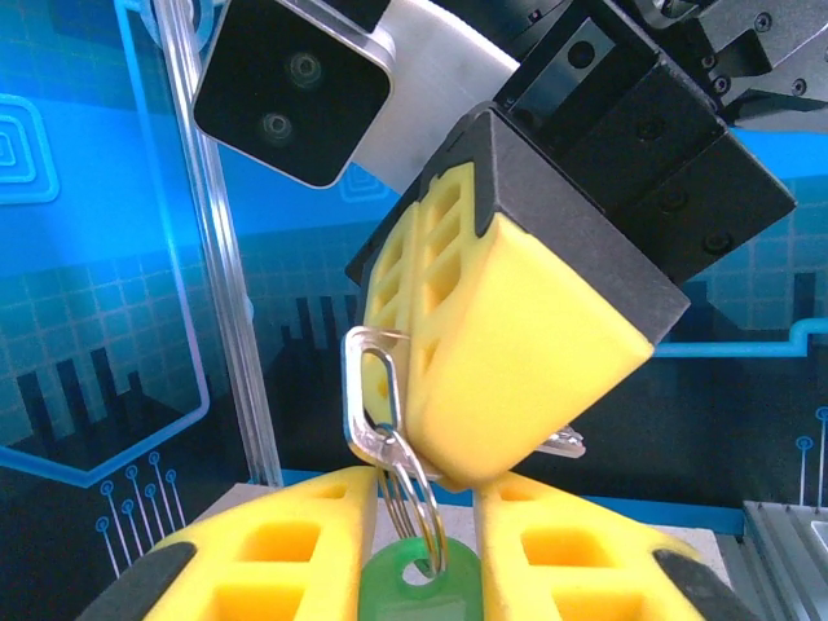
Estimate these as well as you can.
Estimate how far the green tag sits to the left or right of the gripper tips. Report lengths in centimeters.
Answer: right: 0.5
